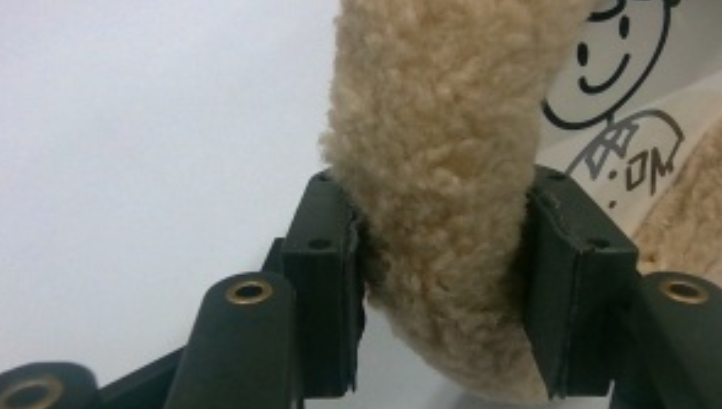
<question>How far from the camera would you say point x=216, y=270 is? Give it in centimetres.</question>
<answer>16.5 cm or so.</answer>
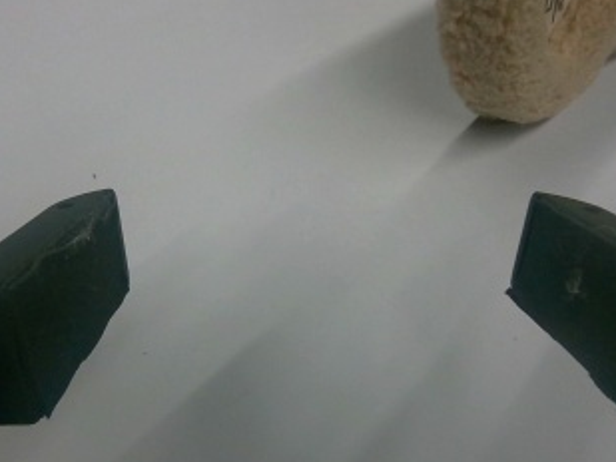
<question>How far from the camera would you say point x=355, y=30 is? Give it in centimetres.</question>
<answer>24.2 cm or so.</answer>
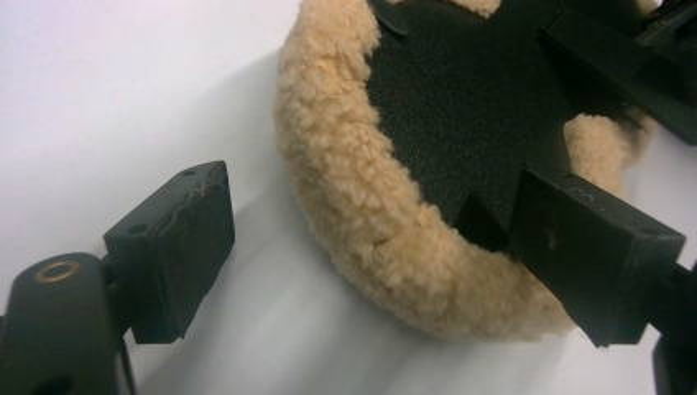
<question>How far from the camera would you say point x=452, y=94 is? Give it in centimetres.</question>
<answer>11.8 cm or so.</answer>
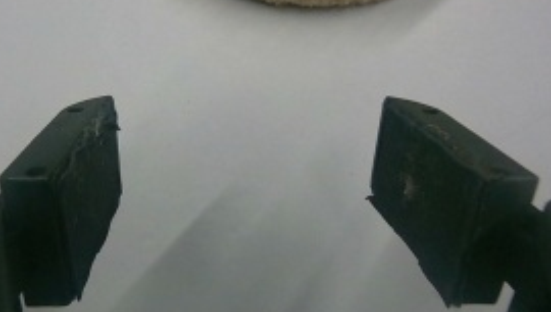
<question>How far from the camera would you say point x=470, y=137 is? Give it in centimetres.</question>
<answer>8.7 cm or so.</answer>
